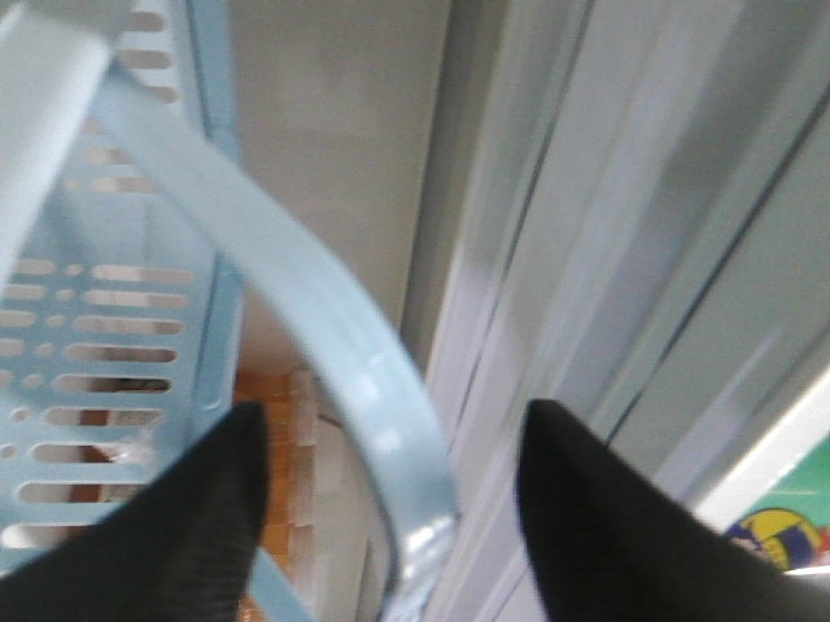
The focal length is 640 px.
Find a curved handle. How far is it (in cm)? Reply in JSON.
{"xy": [341, 333], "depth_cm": 9.2}
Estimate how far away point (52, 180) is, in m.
0.10
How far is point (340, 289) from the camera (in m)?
0.09
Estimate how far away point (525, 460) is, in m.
0.12
